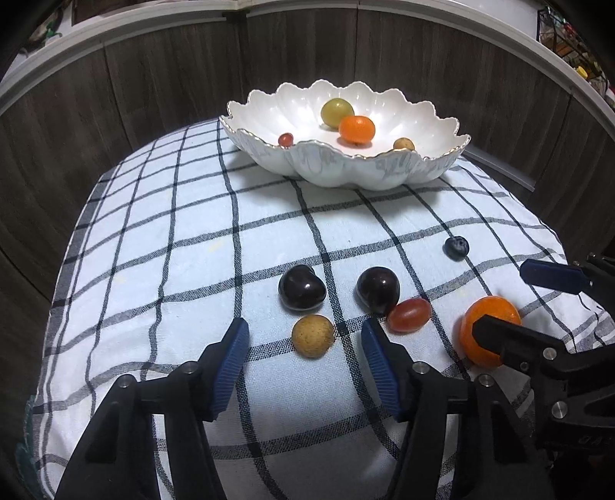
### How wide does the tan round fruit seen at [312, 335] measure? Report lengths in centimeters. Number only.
2.2

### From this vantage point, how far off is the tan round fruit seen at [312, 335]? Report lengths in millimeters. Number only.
114

